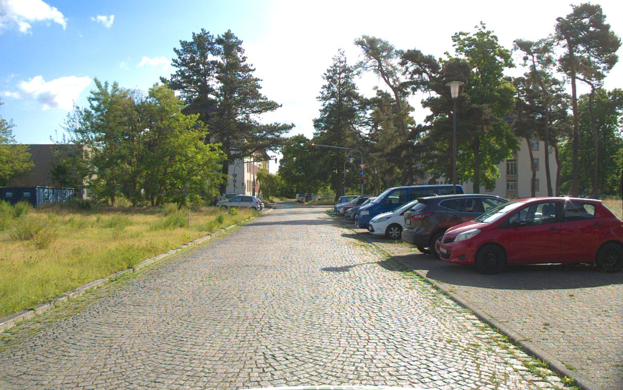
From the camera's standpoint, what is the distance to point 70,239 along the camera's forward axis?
17410 mm

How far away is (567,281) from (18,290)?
30.1ft

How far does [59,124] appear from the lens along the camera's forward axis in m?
42.4

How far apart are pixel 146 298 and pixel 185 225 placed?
1413 cm

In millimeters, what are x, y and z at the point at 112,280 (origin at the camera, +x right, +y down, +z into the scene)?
(-3853, 1604, 9906)

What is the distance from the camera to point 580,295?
8.24 meters

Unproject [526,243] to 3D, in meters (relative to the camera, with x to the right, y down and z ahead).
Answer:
(4.27, 1.00, 10.67)

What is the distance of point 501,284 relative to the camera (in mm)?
9373

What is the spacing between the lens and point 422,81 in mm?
45576

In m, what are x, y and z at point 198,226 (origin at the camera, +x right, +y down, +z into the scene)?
(-5.01, 1.39, 22.18)

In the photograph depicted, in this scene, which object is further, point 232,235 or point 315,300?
point 232,235

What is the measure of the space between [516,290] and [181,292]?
5.54m

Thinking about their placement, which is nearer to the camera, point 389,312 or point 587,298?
point 389,312

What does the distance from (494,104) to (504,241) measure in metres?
49.6

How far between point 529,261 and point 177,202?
1453 inches

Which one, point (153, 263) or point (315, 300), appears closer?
point (315, 300)

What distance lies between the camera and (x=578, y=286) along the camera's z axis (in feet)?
29.7

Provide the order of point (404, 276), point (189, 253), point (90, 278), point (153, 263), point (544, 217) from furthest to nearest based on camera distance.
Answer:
point (189, 253) > point (153, 263) > point (544, 217) > point (404, 276) > point (90, 278)

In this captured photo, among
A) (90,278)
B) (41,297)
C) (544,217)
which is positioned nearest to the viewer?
(41,297)

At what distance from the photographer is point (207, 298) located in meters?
7.93

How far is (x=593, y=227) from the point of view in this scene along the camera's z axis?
10.7 metres

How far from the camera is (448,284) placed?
947cm

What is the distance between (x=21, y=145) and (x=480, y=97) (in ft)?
195
